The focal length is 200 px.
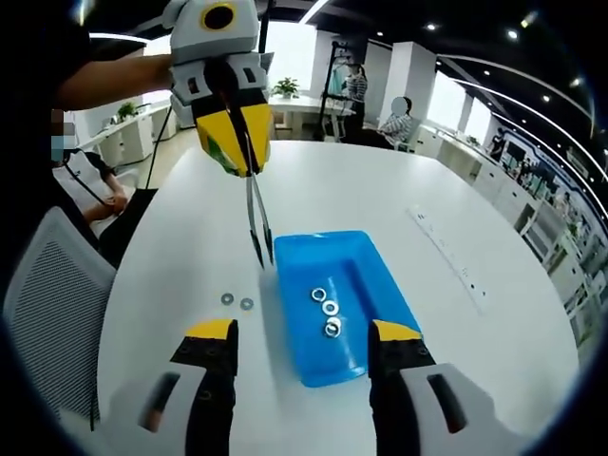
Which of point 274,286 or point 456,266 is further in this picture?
point 456,266

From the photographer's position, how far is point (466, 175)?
2415mm

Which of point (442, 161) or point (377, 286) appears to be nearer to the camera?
point (377, 286)

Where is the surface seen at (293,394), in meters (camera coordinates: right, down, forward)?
(-0.012, 0.158, 0.148)

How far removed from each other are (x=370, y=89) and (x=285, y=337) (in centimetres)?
458.2

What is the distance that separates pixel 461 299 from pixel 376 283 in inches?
7.02

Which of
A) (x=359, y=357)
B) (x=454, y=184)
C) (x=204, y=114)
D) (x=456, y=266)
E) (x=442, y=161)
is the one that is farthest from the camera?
(x=442, y=161)

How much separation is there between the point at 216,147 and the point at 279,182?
34.4 centimetres

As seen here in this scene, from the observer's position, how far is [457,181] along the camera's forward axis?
2.238 ft

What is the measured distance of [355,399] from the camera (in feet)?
0.478

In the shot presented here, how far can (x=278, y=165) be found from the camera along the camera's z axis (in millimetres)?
516

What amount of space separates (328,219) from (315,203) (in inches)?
2.06

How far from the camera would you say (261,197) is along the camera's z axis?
393 mm

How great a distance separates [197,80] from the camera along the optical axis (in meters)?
0.104

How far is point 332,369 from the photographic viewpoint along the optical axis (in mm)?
170

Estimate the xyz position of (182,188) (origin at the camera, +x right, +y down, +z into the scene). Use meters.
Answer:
(-0.280, -0.100, 0.392)

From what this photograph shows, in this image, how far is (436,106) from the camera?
10.530 feet

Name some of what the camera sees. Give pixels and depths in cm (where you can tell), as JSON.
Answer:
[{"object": "blue container", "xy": [313, 240], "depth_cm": 24.9}, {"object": "tweezers", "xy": [264, 221]}]
